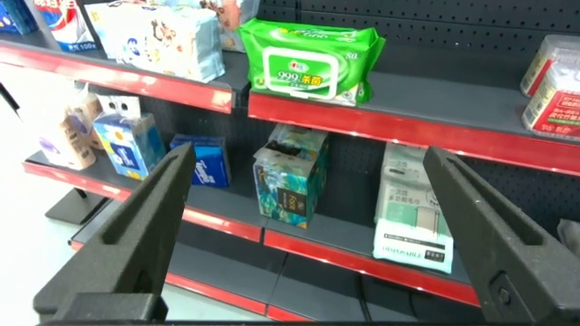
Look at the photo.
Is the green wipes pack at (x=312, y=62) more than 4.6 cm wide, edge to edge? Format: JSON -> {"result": true}
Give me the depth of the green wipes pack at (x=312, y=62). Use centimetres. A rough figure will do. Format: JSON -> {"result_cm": 42}
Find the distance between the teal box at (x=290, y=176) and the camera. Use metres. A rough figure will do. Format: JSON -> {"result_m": 0.65}
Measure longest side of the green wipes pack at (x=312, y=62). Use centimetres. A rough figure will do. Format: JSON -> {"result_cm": 18}
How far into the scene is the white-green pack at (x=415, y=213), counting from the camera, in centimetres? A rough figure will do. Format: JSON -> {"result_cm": 70}
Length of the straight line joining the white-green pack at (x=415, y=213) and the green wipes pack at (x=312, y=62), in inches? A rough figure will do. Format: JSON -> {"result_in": 18}
